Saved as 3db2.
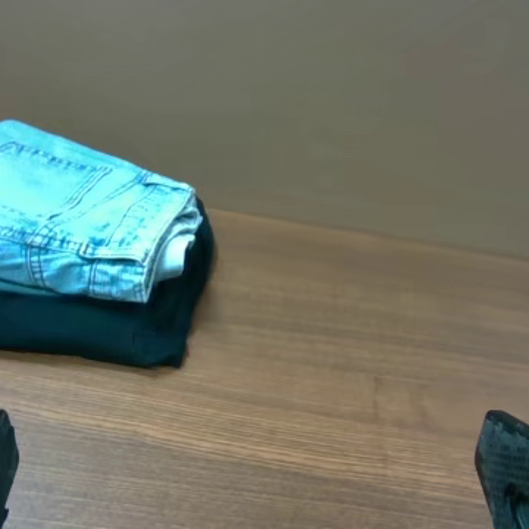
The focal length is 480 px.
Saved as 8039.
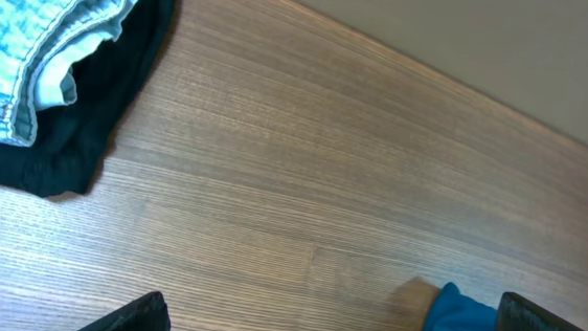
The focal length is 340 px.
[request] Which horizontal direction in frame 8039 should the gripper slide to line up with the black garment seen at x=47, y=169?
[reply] left
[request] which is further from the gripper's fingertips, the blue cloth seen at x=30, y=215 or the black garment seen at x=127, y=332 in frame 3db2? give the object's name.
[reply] blue cloth
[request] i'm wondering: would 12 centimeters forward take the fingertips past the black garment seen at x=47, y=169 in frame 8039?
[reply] no
